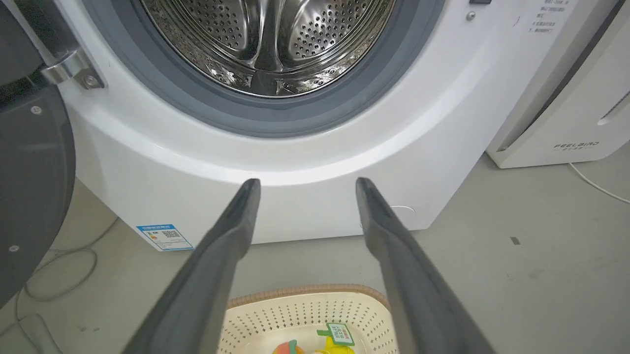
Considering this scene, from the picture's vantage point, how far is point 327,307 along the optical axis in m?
0.383

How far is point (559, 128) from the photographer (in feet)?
1.837

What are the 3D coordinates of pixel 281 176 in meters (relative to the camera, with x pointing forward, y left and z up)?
(0.382, 0.048, -0.007)

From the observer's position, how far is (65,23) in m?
0.211

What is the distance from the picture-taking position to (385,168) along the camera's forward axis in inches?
14.58

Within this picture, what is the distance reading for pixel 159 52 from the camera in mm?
282

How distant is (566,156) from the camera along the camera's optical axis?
0.656 m

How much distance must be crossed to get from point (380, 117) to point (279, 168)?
0.169m

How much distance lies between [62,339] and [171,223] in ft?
1.070

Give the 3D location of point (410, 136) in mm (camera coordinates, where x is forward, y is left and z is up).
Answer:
(335, -137, 50)

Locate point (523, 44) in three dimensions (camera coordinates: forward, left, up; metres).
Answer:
(0.243, -0.225, 0.136)

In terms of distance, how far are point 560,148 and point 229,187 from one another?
853 mm

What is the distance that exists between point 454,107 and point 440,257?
37.6 centimetres

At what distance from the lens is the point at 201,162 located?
0.354 meters

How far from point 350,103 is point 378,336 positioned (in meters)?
0.350

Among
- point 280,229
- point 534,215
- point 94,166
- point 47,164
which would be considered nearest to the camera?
point 47,164

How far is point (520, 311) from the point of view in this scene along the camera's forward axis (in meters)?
0.451

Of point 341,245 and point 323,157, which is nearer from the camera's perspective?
point 323,157

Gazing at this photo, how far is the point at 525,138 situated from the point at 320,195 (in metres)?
0.582

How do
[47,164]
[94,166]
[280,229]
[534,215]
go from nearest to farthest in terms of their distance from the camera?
[47,164], [94,166], [280,229], [534,215]

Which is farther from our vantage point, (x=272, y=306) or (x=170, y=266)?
(x=170, y=266)

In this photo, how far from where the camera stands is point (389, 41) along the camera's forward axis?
0.278 meters

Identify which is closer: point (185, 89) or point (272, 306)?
point (185, 89)
